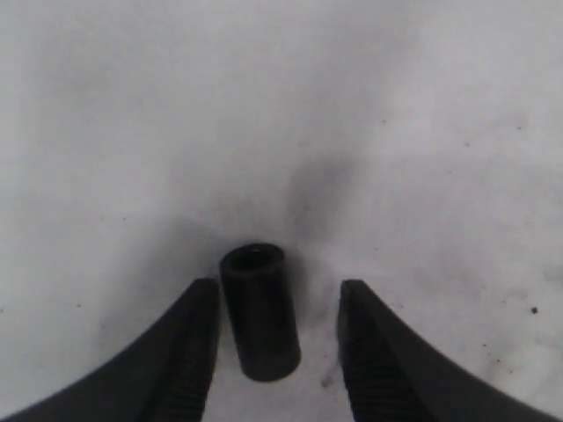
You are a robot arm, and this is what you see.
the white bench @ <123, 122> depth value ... 11.2 centimetres
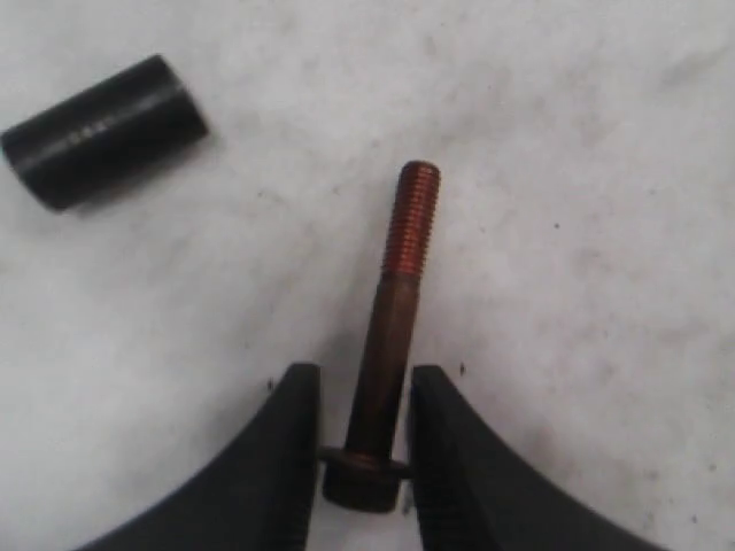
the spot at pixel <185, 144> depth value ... 11.6 centimetres
